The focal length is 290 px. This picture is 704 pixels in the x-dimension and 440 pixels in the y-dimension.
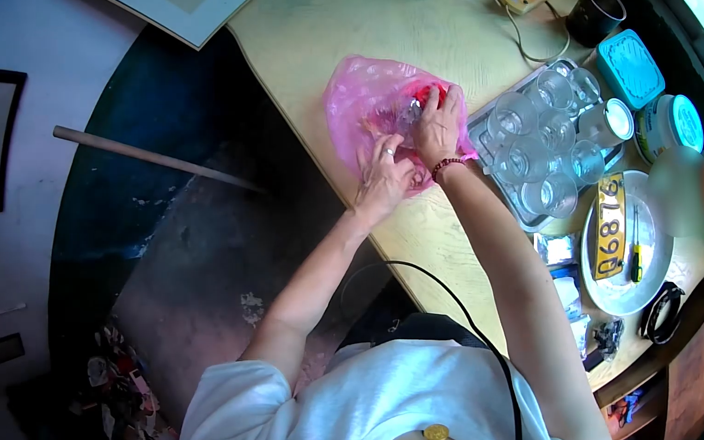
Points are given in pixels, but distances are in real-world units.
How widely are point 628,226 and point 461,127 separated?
18.04 inches

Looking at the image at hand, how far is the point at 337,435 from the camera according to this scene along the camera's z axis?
173 millimetres

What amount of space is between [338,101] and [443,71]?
0.24 metres

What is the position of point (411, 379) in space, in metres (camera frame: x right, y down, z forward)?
(0.058, 0.159, 0.249)

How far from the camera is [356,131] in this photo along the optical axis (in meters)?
0.50

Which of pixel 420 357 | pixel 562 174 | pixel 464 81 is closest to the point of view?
pixel 420 357

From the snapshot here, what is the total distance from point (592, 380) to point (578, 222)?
413 mm

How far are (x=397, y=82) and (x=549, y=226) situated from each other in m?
0.40

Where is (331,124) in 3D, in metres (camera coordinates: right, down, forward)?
(-0.036, -0.168, 0.481)

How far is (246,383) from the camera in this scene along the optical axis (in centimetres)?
21.4

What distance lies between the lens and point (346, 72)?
433 millimetres

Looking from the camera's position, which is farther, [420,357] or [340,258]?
[340,258]

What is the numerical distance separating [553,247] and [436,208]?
25.1cm

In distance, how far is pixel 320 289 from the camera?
1.258ft

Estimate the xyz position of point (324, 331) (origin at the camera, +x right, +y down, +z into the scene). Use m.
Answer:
(-0.155, 0.600, 1.454)

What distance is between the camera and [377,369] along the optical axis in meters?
0.25

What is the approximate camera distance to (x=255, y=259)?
5.294ft

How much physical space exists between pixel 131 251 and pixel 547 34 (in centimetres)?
258.0

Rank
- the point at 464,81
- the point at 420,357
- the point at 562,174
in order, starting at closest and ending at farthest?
the point at 420,357, the point at 562,174, the point at 464,81

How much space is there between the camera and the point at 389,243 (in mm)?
566

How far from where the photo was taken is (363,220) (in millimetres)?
393
